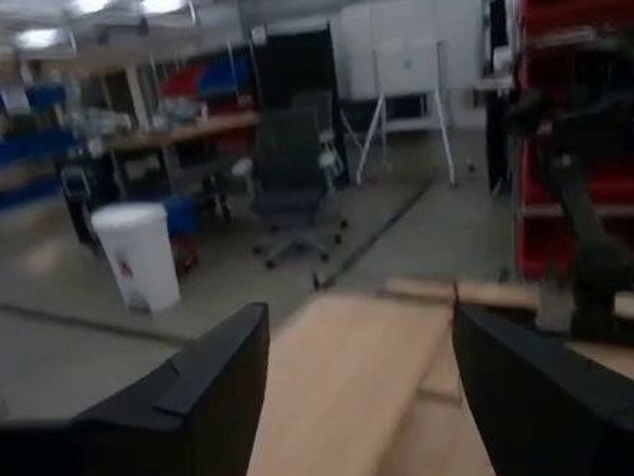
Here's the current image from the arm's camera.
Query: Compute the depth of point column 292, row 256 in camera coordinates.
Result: 3.43 metres
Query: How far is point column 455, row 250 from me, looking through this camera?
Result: 3.11 metres
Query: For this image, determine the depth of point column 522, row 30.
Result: 1.69 metres
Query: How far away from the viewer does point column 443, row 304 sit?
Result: 0.86 metres
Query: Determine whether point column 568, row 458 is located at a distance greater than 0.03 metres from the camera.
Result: yes
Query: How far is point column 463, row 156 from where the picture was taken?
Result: 5.04 metres
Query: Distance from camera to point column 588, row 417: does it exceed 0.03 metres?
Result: yes
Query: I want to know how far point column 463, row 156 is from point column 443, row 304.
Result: 4.51 metres
